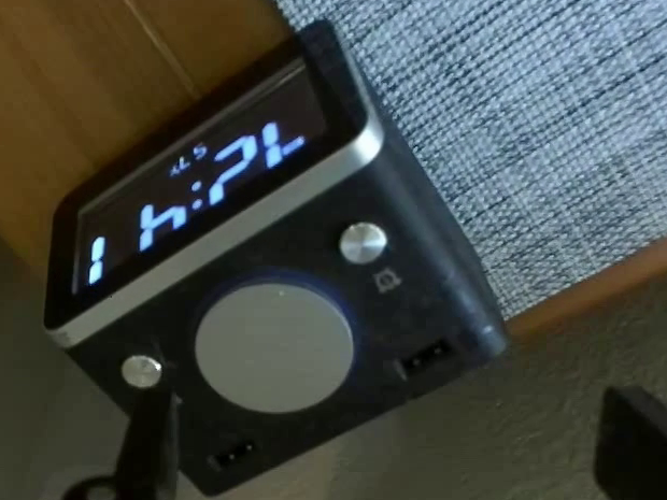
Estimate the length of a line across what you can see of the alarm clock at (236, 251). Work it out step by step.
True size ≈ 10.3 cm
Endpoints: (158, 129), (350, 429)
Size in the image = √((350 − 158)² + (429 − 129)²) = 356 px
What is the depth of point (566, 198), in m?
0.240
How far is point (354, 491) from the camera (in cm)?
36.6
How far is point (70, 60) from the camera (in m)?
0.228
